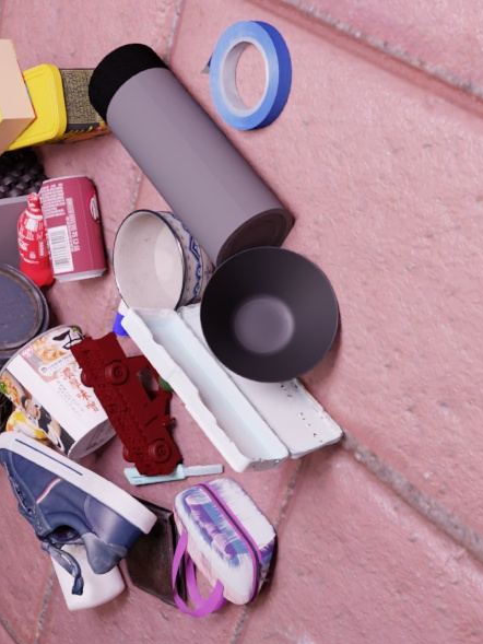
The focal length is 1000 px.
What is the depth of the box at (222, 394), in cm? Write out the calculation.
Endpoints: (122, 305), (267, 468)
True size ≈ 20.3 cm
Size in pixels = √((267 − 122)² + (468 − 305)²) = 218 px
Distance from the camera = focal length × true size / size in pixels = 1000 × 20.3 / 218 = 93.1 cm
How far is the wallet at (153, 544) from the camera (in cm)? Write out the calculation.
Endpoints: (135, 496), (173, 605)
True size ≈ 13.6 cm
Size in pixels = √((173 − 135)² + (605 − 496)²) = 115 px
Distance from the camera = focal length × true size / size in pixels = 1000 × 13.6 / 115 = 118.3 cm
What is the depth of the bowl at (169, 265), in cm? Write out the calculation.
Endpoints: (111, 264), (212, 264)
True size ≈ 10.3 cm
Size in pixels = 212 − 111 = 101 px
Distance from the camera = focal length × true size / size in pixels = 1000 × 10.3 / 101 = 102.0 cm
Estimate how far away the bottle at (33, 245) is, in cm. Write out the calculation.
Endpoints: (27, 195), (43, 286)
True size ≈ 11.1 cm
Size in pixels = √((43 − 27)² + (286 − 195)²) = 92 px
Distance from the camera = focal length × true size / size in pixels = 1000 × 11.1 / 92 = 120.7 cm
